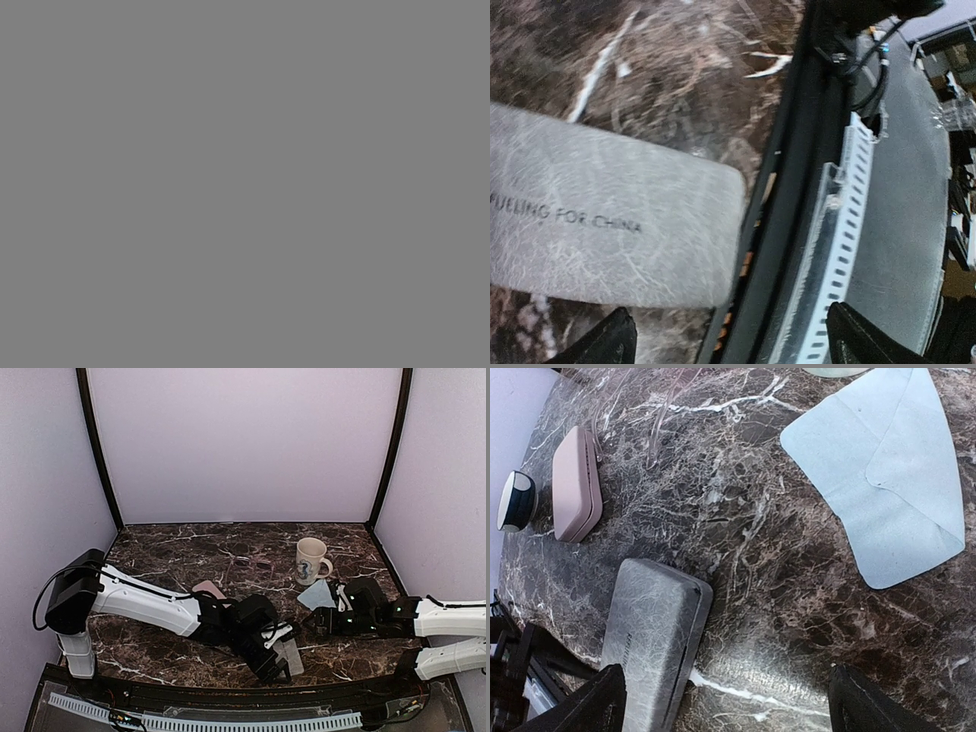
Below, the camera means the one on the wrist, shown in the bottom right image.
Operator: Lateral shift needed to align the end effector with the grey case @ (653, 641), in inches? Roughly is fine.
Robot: left 2
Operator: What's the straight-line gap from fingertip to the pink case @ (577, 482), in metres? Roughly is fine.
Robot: 0.26
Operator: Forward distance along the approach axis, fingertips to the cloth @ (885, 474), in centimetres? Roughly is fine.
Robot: 7
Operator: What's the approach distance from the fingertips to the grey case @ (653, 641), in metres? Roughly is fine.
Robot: 0.05
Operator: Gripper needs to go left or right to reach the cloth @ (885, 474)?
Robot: right
